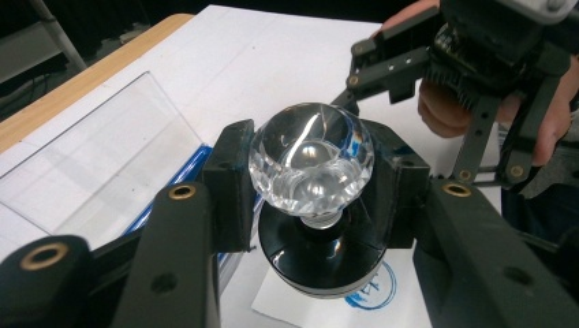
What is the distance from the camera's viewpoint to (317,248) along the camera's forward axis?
103 mm

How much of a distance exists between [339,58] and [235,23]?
0.697ft

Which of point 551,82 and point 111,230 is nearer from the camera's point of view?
point 551,82

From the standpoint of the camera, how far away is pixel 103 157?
233mm

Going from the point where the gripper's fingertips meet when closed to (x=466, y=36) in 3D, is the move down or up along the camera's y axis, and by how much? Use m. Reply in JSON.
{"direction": "up", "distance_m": 0.063}

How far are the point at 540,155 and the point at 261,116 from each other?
0.256 metres

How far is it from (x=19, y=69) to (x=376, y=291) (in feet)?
5.997

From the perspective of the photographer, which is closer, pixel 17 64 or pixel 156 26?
pixel 156 26

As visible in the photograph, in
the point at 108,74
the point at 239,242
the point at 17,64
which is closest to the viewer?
the point at 239,242

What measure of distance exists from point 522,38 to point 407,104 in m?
0.215

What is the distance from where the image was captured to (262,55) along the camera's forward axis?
43.9cm

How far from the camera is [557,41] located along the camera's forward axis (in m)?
0.147

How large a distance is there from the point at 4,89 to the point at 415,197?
1977 mm

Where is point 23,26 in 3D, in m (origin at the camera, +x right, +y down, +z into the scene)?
(-1.212, -0.628, 1.344)

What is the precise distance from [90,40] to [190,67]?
68.73 inches

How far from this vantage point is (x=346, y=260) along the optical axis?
0.327 ft

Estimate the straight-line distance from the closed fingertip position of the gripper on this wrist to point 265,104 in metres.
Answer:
0.263

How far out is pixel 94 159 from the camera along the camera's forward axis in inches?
8.94

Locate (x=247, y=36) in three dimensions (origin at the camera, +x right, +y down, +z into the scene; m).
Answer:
(-0.069, -0.209, 0.481)

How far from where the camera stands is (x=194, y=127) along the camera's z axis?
339 millimetres

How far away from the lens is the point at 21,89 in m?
1.468

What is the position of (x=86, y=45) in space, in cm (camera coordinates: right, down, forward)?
(-117.2, -68.4, 169.4)

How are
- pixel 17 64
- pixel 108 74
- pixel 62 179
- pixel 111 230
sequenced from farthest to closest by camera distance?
pixel 17 64, pixel 108 74, pixel 111 230, pixel 62 179

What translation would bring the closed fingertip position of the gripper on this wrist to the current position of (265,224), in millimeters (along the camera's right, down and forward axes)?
(-14, 27, 2)

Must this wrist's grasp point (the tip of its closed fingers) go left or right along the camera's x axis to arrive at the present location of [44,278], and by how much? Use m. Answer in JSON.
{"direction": "left", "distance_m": 0.048}

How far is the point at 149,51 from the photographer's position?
0.471m

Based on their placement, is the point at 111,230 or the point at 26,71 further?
the point at 26,71
